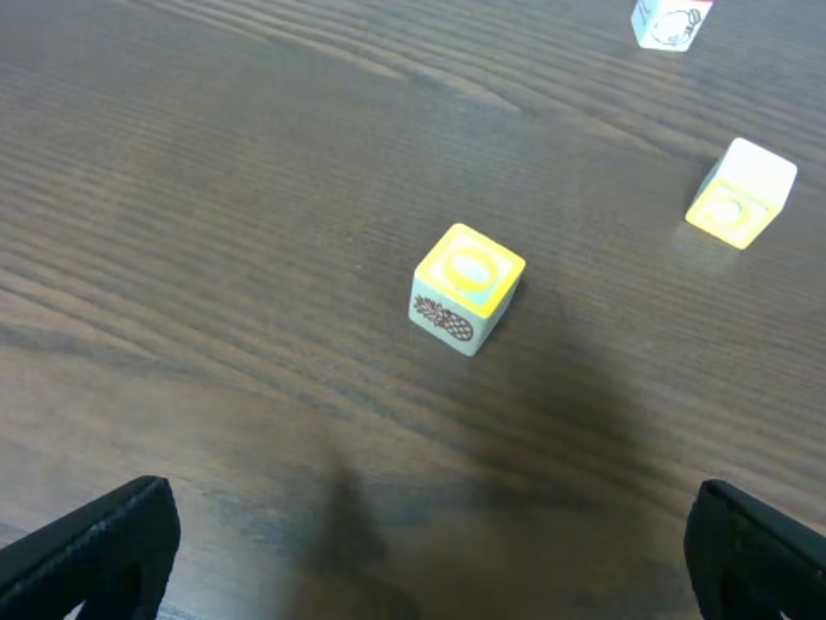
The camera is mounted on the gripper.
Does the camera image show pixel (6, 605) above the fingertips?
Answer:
no
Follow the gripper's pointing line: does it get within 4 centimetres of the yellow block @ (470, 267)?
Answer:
yes
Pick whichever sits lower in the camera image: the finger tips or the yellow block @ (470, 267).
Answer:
the finger tips
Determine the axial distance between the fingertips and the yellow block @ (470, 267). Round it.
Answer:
11 centimetres
